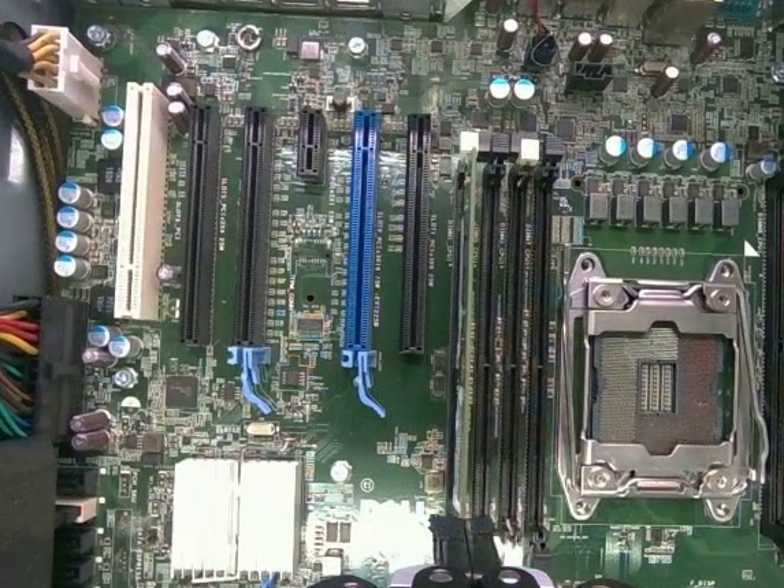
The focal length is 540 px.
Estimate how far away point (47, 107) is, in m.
0.194
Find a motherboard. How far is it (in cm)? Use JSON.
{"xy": [515, 265], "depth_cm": 20.9}
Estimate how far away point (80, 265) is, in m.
0.199
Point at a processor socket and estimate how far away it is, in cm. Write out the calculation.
Location: (658, 386)
Endpoints: (661, 497), (665, 282)
Size in pixels = √((665 - 661)² + (497 - 282)²) = 215 px
Real size ≈ 8.2 cm
Distance from the camera = focal length × real size / size in pixels = 540 × 8.2 / 215 = 20.6 cm
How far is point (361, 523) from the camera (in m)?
0.205
